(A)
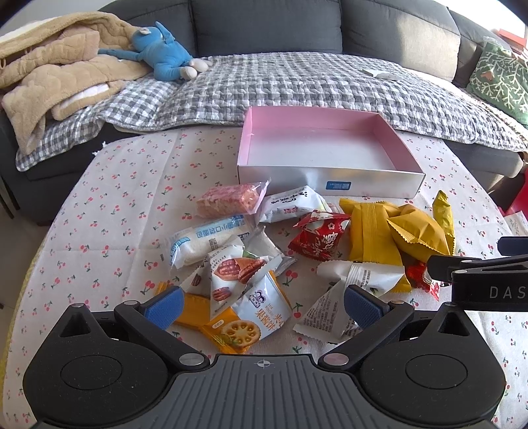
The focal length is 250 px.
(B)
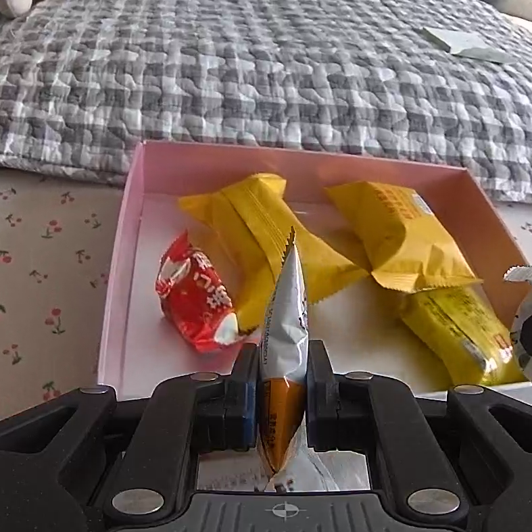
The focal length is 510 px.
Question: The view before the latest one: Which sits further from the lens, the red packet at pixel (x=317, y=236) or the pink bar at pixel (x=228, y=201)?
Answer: The pink bar

